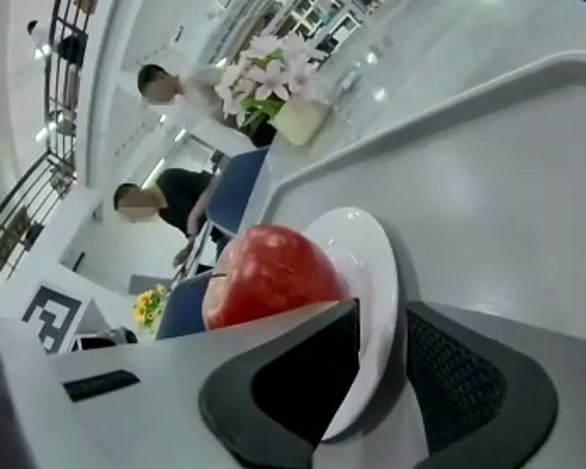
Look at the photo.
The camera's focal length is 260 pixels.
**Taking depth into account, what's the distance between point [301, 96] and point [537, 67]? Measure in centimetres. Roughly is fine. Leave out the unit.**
37

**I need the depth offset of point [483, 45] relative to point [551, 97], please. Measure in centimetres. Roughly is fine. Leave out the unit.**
7

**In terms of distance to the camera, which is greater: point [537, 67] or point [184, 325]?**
point [184, 325]

